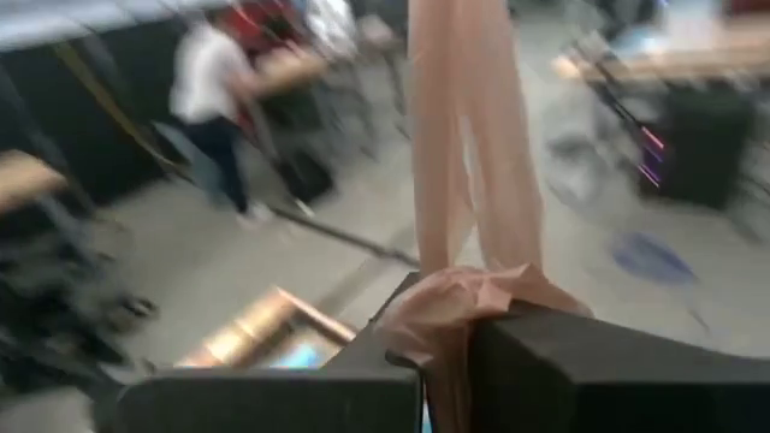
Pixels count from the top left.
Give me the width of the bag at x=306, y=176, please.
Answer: 0.35 metres
